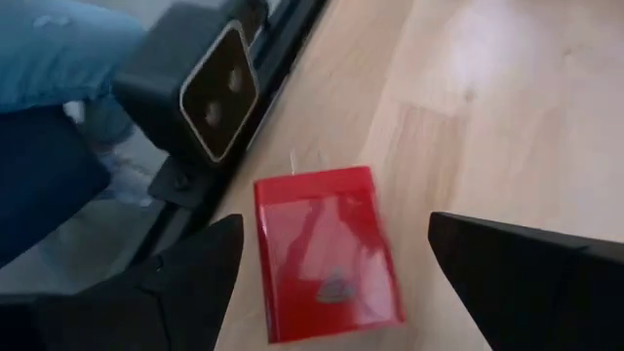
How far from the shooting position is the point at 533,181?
15.2 centimetres

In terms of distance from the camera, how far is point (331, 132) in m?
0.162

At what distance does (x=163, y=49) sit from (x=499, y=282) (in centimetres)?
12.1

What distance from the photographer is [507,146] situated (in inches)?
6.30

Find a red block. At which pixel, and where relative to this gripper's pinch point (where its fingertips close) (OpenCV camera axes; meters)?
(327, 251), offset (-0.005, 0.008, 0.000)

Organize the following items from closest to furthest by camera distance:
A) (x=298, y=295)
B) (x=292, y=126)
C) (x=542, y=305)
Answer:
(x=542, y=305), (x=298, y=295), (x=292, y=126)

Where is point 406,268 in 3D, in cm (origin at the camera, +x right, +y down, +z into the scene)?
(4.0, 3.9, 13.3)

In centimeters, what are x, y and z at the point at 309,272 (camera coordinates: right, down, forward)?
(0.0, 3.3, 10.6)

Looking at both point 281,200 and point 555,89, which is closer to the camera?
point 281,200

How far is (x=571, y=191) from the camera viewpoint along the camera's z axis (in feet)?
0.492

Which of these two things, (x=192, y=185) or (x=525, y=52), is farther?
(x=525, y=52)

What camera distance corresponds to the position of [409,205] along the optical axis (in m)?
0.145

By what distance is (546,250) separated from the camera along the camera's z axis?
66 millimetres

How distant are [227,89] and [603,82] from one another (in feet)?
0.684

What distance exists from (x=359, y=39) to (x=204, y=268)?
16.4 cm

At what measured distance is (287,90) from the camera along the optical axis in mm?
173

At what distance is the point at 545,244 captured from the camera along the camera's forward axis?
6.9 cm

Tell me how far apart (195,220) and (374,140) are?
0.093m
